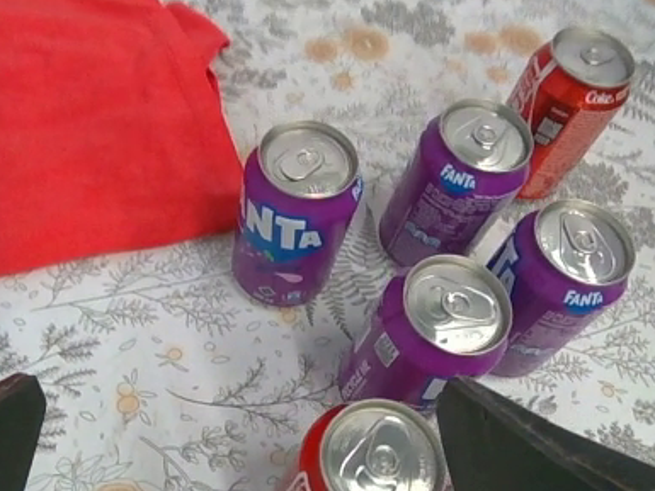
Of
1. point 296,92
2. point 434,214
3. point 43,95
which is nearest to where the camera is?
point 434,214

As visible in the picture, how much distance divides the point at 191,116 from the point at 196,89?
25mm

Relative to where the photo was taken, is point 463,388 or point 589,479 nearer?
point 589,479

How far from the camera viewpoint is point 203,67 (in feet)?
1.658

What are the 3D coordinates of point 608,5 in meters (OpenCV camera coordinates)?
(0.267, -0.229, 0.687)

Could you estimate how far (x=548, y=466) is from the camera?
9.7 cm

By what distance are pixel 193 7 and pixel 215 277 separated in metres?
0.270

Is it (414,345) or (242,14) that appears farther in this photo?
(242,14)

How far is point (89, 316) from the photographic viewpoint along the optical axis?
1.317 ft

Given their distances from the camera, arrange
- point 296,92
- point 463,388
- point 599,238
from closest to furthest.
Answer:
point 463,388 → point 599,238 → point 296,92

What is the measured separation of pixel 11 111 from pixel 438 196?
0.304 m

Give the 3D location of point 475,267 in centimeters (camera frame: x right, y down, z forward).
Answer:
(7.2, 1.2, 33.6)

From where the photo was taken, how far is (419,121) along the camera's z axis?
55.1 centimetres

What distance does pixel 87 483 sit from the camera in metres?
0.346

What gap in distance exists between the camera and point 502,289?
0.333 metres

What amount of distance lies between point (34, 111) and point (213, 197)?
0.483ft

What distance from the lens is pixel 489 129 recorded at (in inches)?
15.46

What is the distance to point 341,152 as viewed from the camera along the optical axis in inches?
14.40

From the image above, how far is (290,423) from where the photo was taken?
1.281 feet

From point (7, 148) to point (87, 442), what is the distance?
8.50 inches

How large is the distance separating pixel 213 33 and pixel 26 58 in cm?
14.6

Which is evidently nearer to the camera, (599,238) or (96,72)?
(599,238)

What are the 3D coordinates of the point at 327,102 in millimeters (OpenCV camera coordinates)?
(-1, -113, 544)
